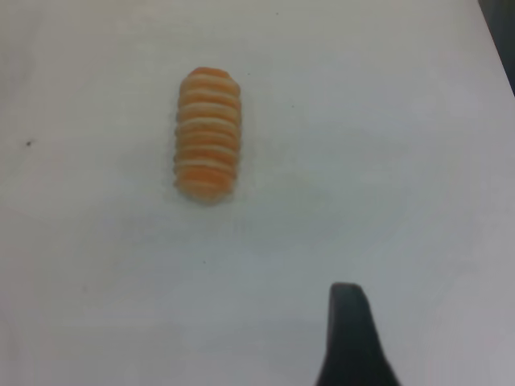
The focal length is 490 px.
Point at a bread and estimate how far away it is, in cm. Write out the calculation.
Location: (207, 133)
Opposite edges: (204, 203), (211, 68)
Apparent size = sqrt((211 - 204)^2 + (203 - 68)^2) = 135 px
Physical size ≈ 13.5 cm
Depth = focal length * physical size / apparent size = 490 * 13.5 / 135 = 49.0 cm
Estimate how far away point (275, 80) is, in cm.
53.5
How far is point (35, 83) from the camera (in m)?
0.534
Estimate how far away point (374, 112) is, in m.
0.514
